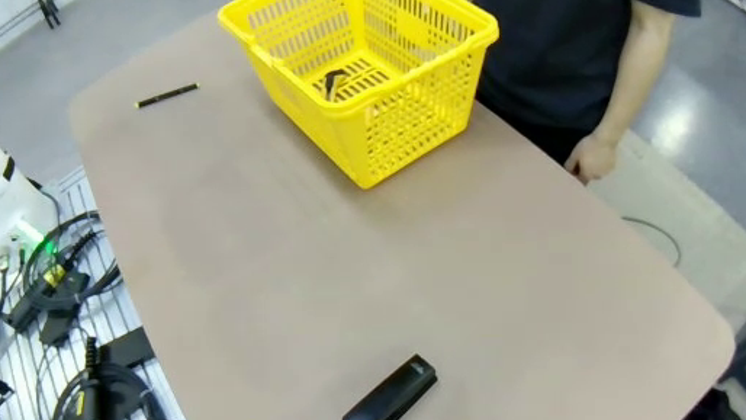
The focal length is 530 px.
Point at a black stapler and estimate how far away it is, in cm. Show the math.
Position in the image: (386, 401)
Edges: (374, 388), (402, 416)
Span in the image = √((402 − 374)² + (416 − 388)²) = 40 px
True span ≈ 4.0 cm
Distance = focal length × true span ÷ span in the image = 530 × 4.0 ÷ 40 = 53.0 cm
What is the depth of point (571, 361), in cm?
57.1
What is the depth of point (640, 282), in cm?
60.6
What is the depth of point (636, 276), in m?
0.61
